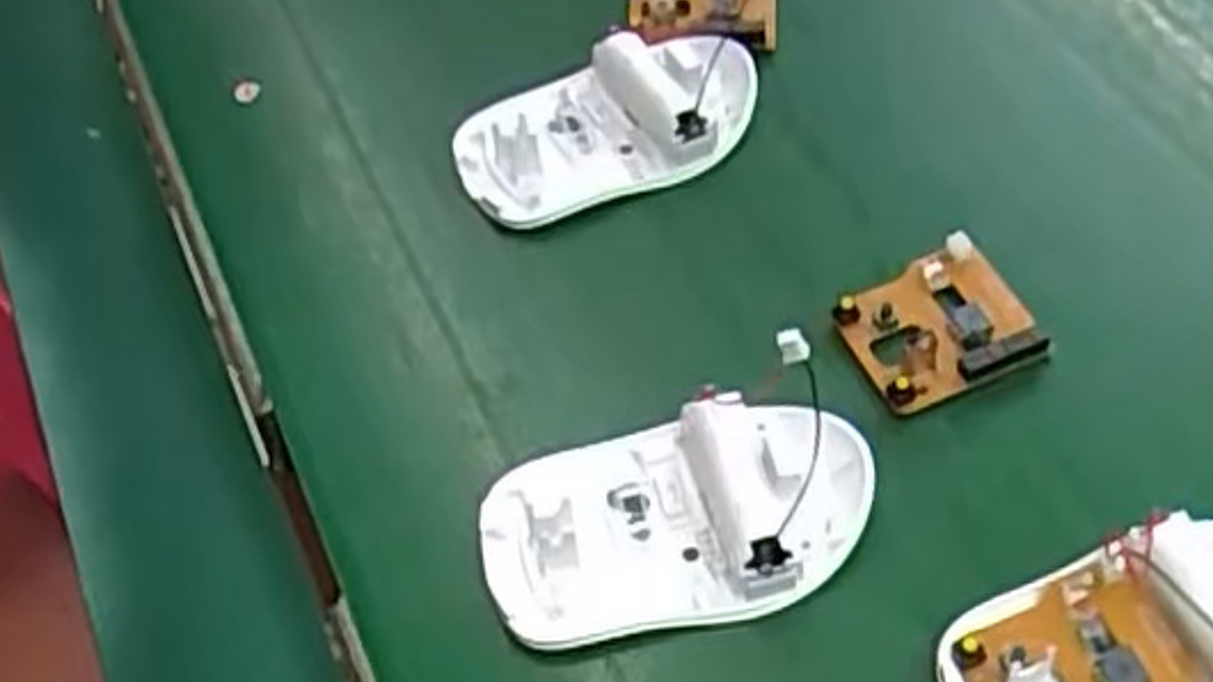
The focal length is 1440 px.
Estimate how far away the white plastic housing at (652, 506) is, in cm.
35.8
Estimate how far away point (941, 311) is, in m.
0.391
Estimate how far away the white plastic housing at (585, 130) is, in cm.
44.9
